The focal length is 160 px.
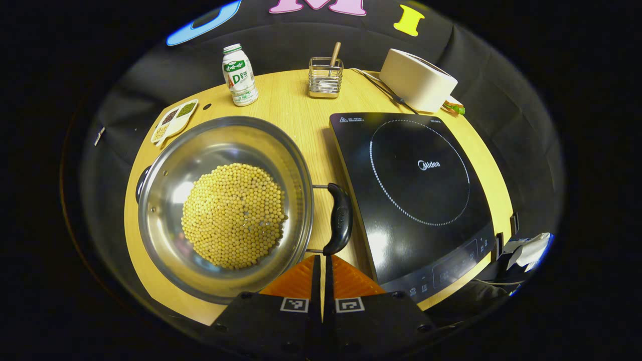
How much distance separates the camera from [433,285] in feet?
0.401

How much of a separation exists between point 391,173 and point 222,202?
0.236 meters

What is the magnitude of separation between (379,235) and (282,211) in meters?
0.123

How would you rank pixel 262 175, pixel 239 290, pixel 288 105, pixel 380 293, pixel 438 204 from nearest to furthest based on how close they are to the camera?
1. pixel 380 293
2. pixel 239 290
3. pixel 438 204
4. pixel 262 175
5. pixel 288 105

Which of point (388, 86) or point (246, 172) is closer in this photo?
point (246, 172)

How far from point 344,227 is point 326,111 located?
0.293 meters

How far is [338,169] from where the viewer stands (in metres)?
0.252

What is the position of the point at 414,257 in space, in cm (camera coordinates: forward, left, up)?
(14.1, -10.7, -9.6)

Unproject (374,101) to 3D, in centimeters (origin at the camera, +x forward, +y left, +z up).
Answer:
(34.6, -14.0, 23.9)

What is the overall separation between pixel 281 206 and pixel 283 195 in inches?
0.66

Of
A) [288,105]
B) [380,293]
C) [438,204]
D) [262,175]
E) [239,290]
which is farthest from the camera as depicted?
[288,105]

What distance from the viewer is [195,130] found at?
0.586 ft

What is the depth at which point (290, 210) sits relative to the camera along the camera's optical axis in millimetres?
196

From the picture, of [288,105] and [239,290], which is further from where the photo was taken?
[288,105]

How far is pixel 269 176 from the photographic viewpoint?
0.218 metres

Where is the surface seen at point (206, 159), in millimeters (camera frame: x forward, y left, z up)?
(213, 187, 44)

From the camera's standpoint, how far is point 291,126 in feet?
0.979

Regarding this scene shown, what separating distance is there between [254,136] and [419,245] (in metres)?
0.264

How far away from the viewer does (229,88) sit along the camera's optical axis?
0.861 feet

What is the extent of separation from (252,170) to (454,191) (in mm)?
302

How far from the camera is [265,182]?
0.705 ft

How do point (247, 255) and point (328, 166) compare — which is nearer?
point (247, 255)

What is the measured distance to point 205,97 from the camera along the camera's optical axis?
1.180 ft
